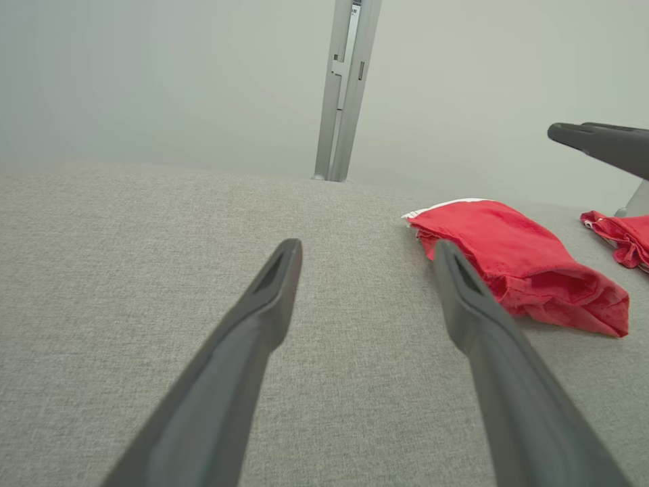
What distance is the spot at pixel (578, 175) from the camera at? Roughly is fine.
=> Around 86 centimetres.
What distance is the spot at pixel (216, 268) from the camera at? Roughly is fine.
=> Around 28 centimetres.
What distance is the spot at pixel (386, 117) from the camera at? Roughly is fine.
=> Around 72 centimetres.
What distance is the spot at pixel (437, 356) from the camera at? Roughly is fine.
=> Around 23 centimetres.
